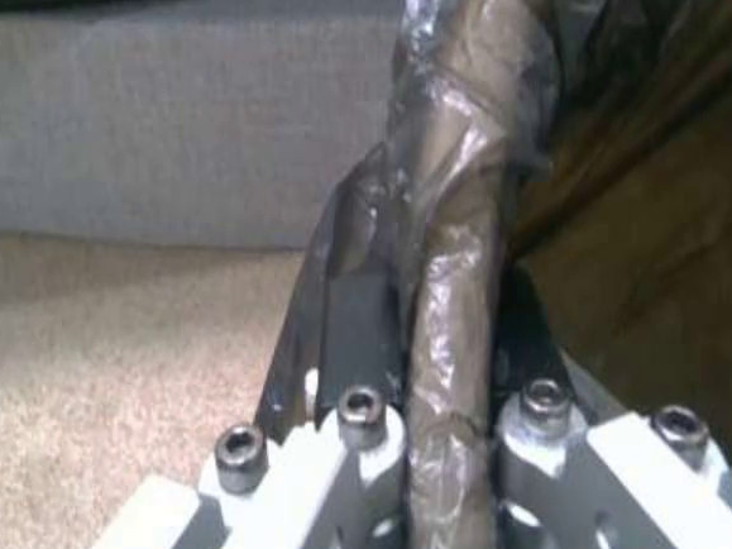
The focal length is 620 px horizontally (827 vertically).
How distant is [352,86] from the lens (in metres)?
0.368

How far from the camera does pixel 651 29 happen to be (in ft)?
0.441

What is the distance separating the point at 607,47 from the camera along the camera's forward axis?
13.0cm

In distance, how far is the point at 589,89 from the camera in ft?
0.441

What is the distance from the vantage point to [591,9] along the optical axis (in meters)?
0.123
